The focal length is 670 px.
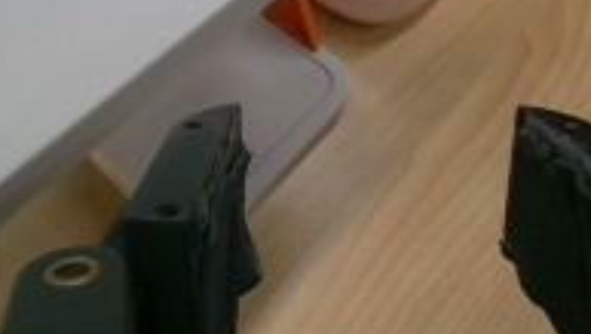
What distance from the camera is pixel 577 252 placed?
8.6cm

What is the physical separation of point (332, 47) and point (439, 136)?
0.256 feet

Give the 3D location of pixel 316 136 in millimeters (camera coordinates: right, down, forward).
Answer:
(11, -16, 333)

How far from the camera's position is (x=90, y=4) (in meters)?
0.14

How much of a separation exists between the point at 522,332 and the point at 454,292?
1.41 inches

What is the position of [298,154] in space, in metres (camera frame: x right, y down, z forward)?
(0.002, -0.006, 0.324)

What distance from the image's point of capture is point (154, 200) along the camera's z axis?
3.18 inches

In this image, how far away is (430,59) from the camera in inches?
15.09

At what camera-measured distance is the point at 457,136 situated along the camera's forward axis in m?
0.36

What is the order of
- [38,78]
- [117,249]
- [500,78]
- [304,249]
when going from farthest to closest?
1. [500,78]
2. [304,249]
3. [38,78]
4. [117,249]

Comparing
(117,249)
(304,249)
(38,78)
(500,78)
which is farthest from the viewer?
(500,78)

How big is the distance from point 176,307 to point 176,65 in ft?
0.23

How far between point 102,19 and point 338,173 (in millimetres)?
207

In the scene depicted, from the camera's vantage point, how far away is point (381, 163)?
13.35 inches

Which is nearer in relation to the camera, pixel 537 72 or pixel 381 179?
pixel 381 179

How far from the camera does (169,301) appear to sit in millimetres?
79

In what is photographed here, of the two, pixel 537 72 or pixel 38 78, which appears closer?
pixel 38 78

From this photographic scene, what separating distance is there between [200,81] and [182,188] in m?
0.25

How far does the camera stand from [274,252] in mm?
302

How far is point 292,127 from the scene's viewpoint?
0.33m

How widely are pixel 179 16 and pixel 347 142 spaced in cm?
21.2

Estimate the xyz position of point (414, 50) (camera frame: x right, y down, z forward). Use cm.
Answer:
(7.0, -6.8, 38.5)

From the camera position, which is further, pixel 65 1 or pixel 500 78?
pixel 500 78
